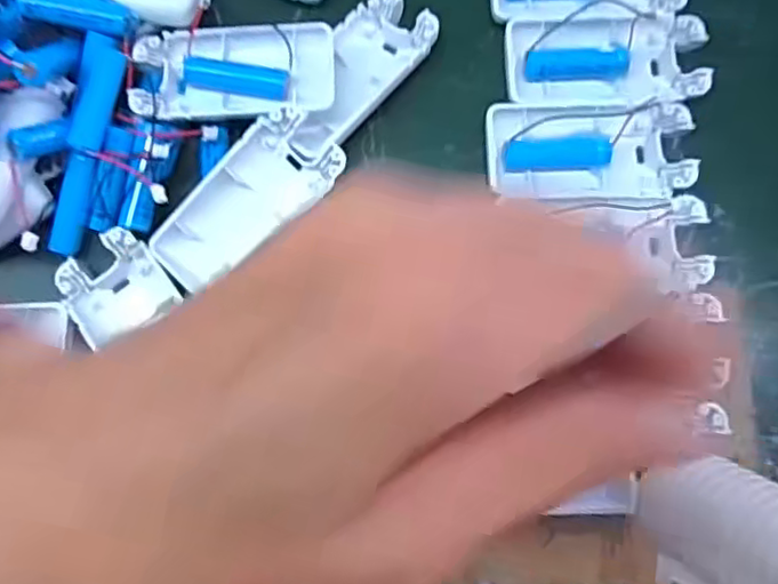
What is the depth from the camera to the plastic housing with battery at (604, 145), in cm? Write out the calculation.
Edges: (486, 159), (696, 160)
Physical size across the view ≈ 9.9 cm
Size in pixels = √((696 − 486)² + (160 − 159)²) = 210 px
Focal length ≈ 710 px
Depth = focal length × physical size / size in pixels = 710 × 9.9 / 210 = 33.5 cm
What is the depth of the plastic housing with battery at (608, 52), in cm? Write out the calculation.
Edges: (506, 75), (711, 70)
Physical size across the view ≈ 10.0 cm
Size in pixels = √((711 − 506)² + (75 − 70)²) = 205 px
Depth = focal length × physical size / size in pixels = 710 × 10.0 / 205 = 34.6 cm
